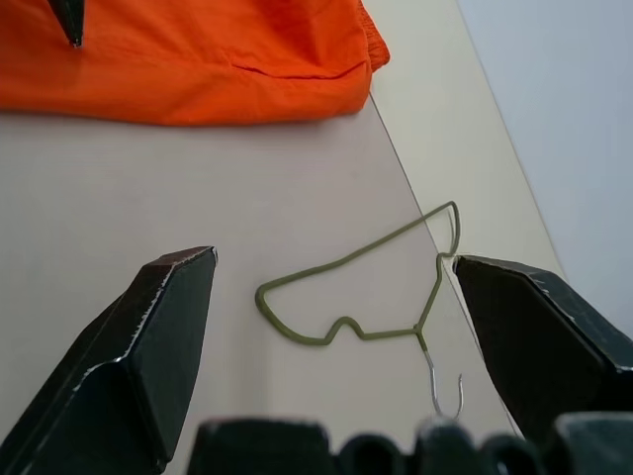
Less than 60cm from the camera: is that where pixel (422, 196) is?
yes
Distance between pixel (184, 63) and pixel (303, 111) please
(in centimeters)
That's roughly 8.3cm.
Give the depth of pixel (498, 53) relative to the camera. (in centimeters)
Somewhere near 59.2cm.
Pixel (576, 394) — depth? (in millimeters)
It's about 62mm away.
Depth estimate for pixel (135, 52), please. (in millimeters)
Looks like 191mm.
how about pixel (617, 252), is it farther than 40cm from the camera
yes
